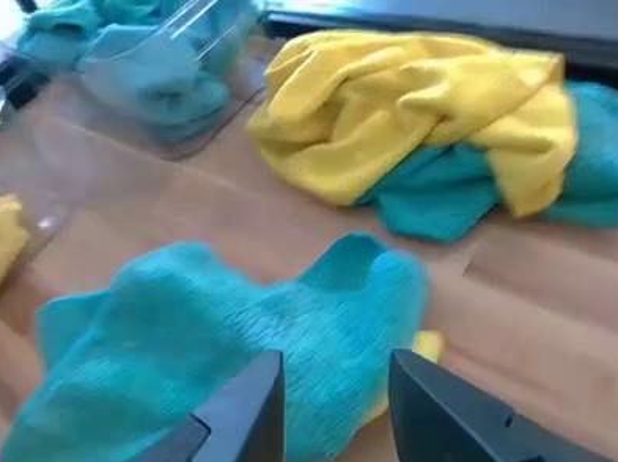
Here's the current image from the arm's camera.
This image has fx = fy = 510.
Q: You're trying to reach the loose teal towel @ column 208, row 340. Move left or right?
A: The loose teal towel @ column 208, row 340? left.
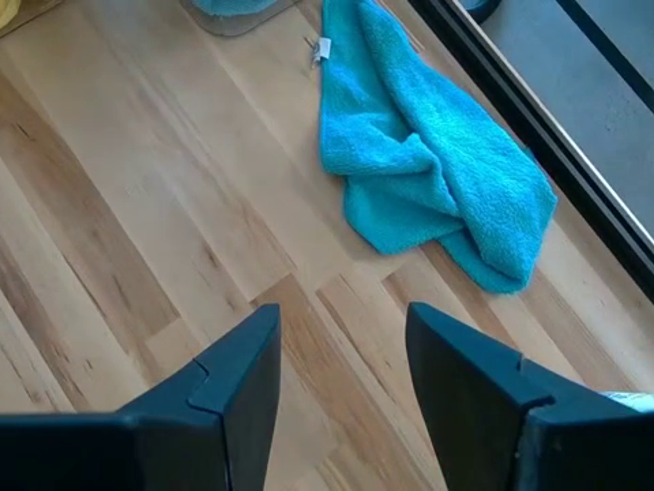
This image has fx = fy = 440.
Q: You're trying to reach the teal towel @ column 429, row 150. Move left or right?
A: The teal towel @ column 429, row 150? right.
